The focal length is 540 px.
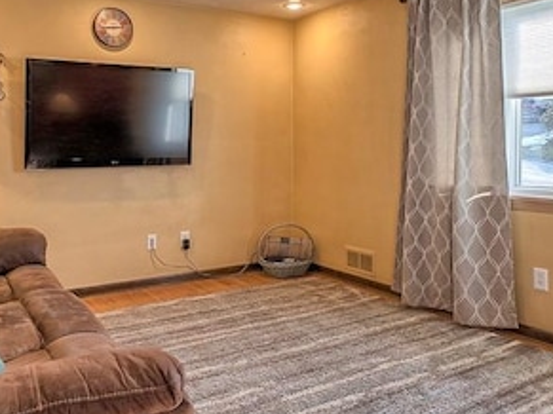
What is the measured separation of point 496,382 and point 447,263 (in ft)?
3.44

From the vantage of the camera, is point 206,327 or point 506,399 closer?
point 506,399

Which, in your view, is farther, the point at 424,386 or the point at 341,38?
the point at 341,38

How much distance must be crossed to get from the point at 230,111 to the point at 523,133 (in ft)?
7.67

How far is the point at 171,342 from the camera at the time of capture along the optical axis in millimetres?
3075

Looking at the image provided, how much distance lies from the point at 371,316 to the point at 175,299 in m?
1.40

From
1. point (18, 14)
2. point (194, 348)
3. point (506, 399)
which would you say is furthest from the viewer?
point (18, 14)

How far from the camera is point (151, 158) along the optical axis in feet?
13.8

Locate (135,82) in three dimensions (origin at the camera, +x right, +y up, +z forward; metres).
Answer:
(-1.10, 0.97, 4.02)

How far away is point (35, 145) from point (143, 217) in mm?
1025

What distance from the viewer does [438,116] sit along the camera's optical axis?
3.63m

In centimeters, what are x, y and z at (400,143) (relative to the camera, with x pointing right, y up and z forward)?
(90, 48, 399)

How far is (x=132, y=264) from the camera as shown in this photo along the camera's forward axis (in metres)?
4.29

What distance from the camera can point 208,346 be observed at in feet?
9.97

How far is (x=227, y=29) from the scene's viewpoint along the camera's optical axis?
452cm

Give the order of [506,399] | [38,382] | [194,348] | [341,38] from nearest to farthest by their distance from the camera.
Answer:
[38,382], [506,399], [194,348], [341,38]

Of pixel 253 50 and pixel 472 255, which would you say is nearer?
pixel 472 255

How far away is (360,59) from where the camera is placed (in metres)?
4.25

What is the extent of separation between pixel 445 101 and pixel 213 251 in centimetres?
228

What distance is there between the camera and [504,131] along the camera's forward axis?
328 cm

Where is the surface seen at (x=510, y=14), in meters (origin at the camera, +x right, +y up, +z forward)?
(1.40, 1.17, 3.24)

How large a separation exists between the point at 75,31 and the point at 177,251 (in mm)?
1945

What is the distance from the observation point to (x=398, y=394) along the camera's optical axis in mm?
2537
